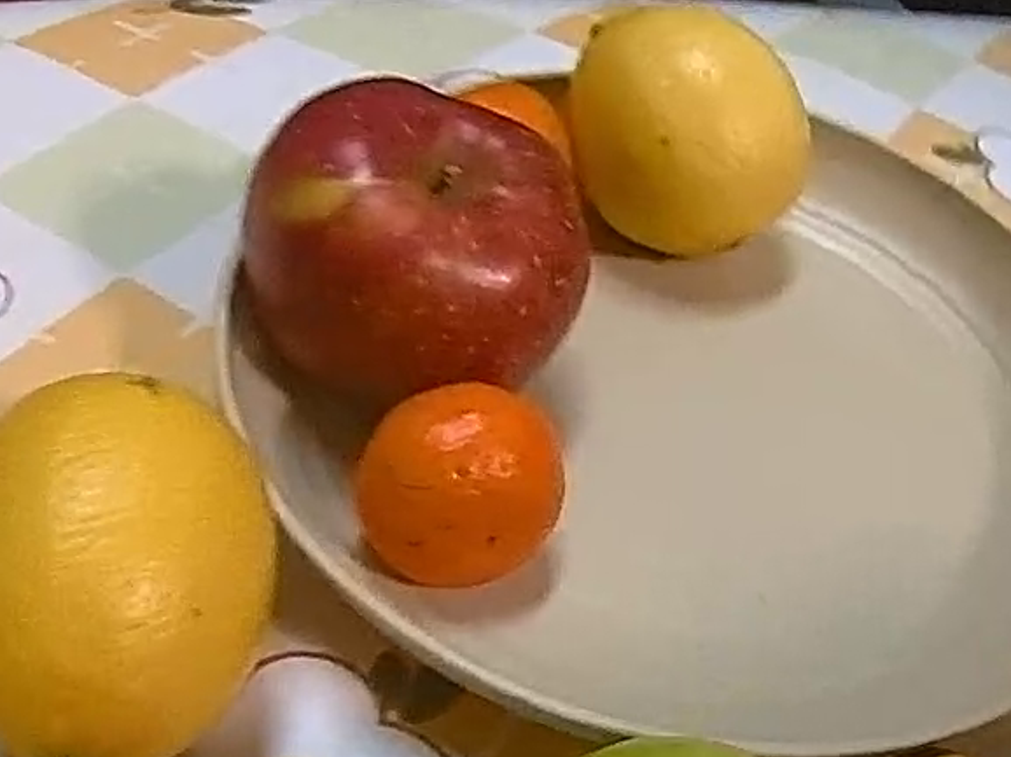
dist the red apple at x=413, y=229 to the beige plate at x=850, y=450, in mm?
111 millimeters
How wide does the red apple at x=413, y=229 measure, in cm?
6.4 centimeters
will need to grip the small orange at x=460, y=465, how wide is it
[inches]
1.4 inches
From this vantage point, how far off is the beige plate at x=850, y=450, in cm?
28.4 centimeters
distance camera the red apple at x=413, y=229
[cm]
22.0 centimeters
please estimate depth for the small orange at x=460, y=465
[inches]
8.5 inches
